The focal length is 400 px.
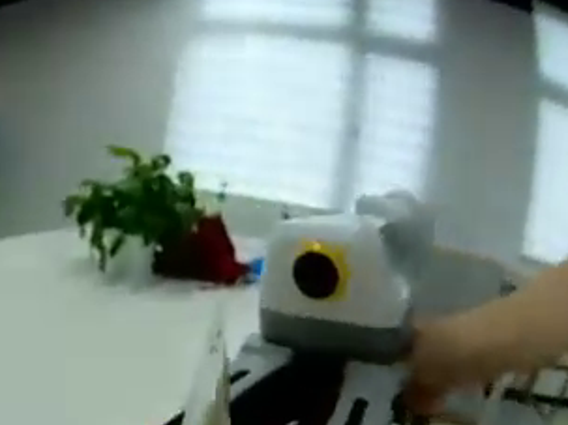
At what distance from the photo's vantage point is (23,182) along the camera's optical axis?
2671mm

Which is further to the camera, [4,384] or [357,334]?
[4,384]

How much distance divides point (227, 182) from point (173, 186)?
4.790 ft

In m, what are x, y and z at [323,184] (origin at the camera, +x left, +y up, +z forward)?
(-0.249, 0.177, 2.490)

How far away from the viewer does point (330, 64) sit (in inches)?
96.41

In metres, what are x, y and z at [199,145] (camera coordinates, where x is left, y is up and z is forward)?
(0.537, 0.448, 2.550)

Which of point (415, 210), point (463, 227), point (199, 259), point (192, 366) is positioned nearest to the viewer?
point (415, 210)

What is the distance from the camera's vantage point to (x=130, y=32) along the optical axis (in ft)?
8.39

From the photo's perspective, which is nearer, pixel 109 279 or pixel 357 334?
pixel 357 334

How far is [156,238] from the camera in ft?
3.27

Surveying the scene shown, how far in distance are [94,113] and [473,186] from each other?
2631 mm

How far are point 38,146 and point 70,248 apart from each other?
1955mm

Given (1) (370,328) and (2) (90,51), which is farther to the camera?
(2) (90,51)

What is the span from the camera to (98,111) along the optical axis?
2599 millimetres

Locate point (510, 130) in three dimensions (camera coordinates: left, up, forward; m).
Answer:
(-1.539, 0.582, 2.322)

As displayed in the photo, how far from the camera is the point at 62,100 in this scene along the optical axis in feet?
8.60

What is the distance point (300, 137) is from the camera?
2490 millimetres

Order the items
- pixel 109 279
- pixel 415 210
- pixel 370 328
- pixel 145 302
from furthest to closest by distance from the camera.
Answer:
1. pixel 109 279
2. pixel 145 302
3. pixel 415 210
4. pixel 370 328

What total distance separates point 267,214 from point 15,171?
205.1 centimetres

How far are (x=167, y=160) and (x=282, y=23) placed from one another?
174.5 centimetres

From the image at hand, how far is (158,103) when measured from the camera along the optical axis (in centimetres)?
256.2

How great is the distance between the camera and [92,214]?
3.228 feet

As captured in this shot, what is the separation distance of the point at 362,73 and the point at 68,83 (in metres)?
2.12
